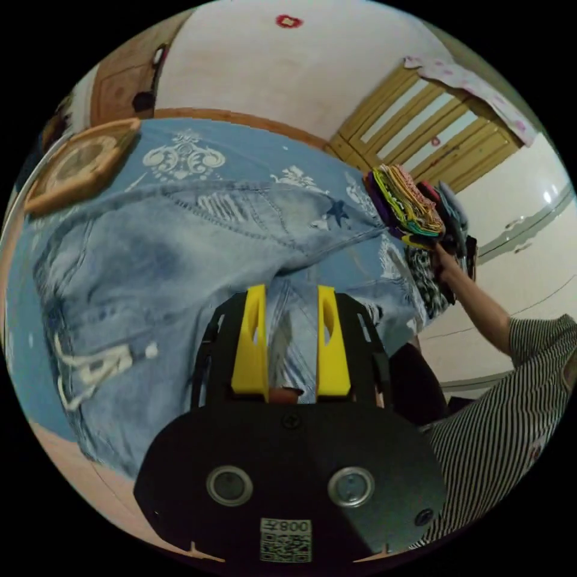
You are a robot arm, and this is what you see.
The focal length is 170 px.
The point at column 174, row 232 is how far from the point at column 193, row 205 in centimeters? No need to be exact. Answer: 9 centimetres
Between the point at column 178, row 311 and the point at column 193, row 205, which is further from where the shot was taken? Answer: the point at column 193, row 205
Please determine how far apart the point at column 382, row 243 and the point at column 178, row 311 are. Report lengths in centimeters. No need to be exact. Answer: 84 centimetres
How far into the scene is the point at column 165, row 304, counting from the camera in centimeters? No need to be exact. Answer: 24 centimetres
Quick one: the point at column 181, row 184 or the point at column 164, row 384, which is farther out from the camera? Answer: the point at column 181, row 184
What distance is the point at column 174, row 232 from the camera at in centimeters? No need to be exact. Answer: 29 centimetres
